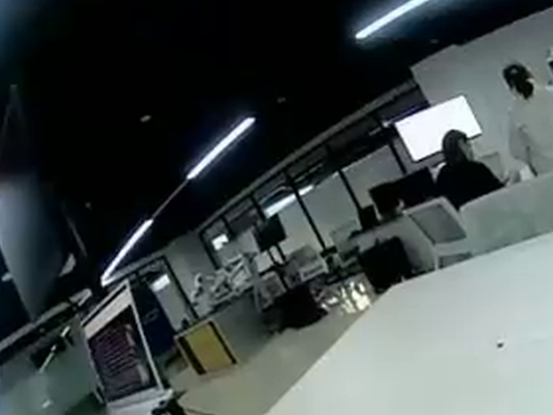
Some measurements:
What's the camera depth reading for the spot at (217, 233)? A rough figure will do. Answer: 556 centimeters
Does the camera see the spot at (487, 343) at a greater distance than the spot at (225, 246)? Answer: no
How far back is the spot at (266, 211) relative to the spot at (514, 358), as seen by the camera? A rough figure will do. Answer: 520 centimeters
